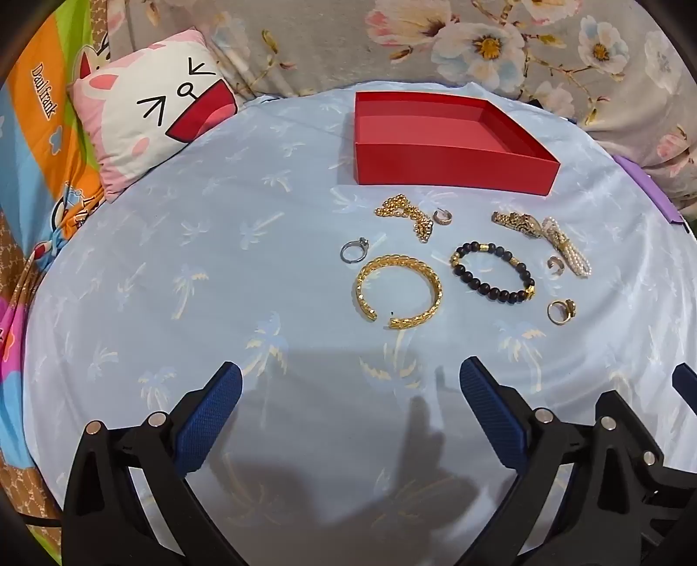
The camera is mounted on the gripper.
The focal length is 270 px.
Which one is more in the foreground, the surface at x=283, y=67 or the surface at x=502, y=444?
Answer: the surface at x=502, y=444
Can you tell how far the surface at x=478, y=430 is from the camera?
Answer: about 12.0 cm
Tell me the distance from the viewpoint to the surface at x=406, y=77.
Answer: about 46.7 cm
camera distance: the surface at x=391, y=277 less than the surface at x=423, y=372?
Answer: nope
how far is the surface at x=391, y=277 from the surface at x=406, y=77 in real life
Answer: about 54.8 cm
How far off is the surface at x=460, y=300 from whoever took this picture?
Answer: about 17.4 cm
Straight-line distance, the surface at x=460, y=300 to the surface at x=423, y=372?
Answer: about 6.0 cm
